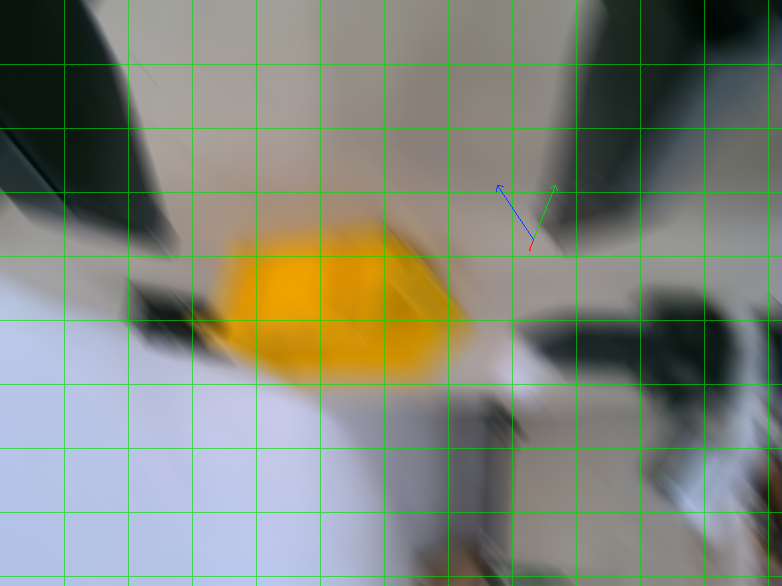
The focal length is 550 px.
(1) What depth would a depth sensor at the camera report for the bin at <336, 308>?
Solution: 38.5 centimetres
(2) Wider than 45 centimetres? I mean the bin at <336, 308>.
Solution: no
